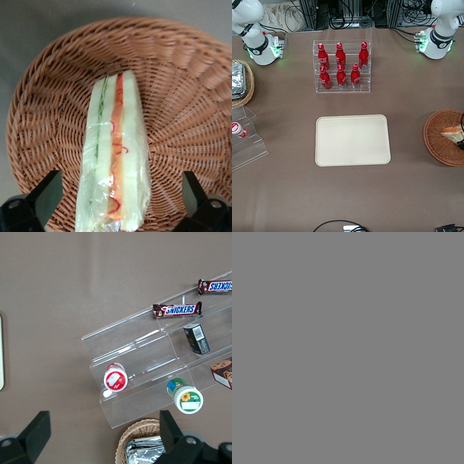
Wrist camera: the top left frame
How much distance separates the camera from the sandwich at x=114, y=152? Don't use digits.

Seven inches

